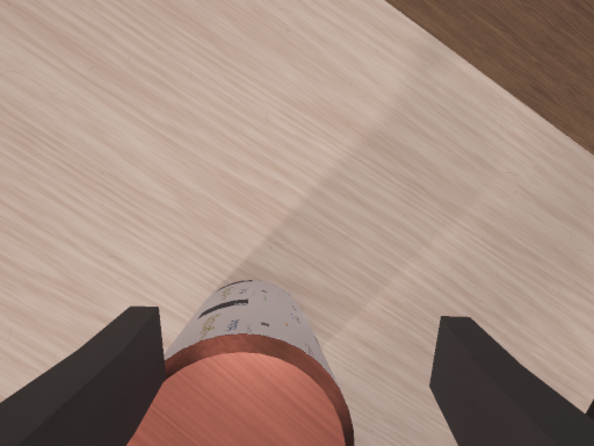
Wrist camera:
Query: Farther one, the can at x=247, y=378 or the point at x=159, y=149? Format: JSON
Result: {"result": "point at x=159, y=149"}
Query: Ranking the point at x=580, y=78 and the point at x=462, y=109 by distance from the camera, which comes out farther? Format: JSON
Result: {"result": "point at x=580, y=78"}
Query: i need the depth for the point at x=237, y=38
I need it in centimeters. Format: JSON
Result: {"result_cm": 20.7}
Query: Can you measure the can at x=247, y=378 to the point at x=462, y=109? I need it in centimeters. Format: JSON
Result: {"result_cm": 21.8}
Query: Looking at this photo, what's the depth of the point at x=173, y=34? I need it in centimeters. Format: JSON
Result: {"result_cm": 20.2}
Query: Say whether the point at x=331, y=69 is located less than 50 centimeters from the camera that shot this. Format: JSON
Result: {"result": true}
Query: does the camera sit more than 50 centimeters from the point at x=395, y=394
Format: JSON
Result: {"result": false}
